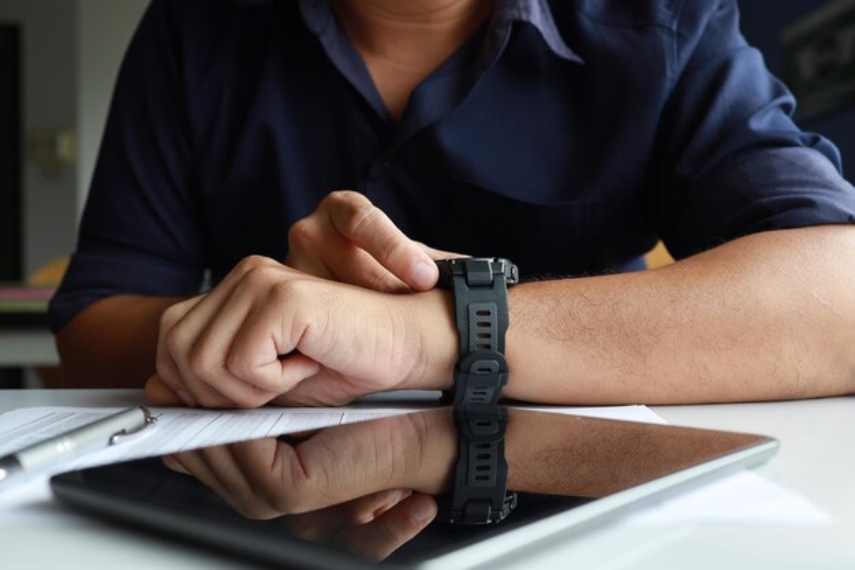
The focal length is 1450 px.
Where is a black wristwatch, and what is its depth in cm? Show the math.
Location: (480, 324)
Edges: (478, 257), (481, 403)
Size in the image = √((481 - 478)² + (403 - 257)²) = 146 px
Real size ≈ 6.3 cm
Depth = focal length · real size / size in the image = 1450 · 6.3 / 146 = 62.6 cm
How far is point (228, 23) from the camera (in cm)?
90.3
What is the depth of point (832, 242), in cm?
69.6
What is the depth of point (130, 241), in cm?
87.8
